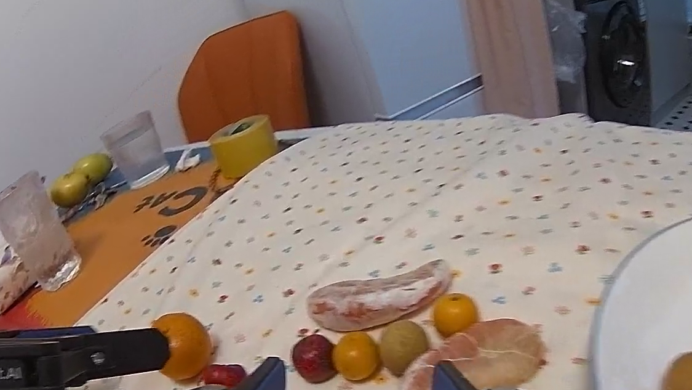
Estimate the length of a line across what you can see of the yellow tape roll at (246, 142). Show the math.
Real size ≈ 7.6 cm
Edge pixels: (215, 158), (273, 135)
Size in pixels = sqrt((273 - 215)^2 + (158 - 135)^2) = 62 px
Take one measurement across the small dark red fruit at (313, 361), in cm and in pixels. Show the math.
Real size ≈ 2.6 cm
Edge pixels: (311, 334), (315, 382)
Size in pixels = sqrt((315 - 311)^2 + (382 - 334)^2) = 48 px
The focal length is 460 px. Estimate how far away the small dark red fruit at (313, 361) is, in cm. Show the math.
Depth = focal length * real size / size in pixels = 460 * 2.6 / 48 = 24.9 cm
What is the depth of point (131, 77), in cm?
110.6
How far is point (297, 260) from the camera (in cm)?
33.8
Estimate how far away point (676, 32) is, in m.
1.676
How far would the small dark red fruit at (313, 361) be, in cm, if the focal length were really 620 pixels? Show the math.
Depth = focal length * real size / size in pixels = 620 * 2.6 / 48 = 33.6 cm
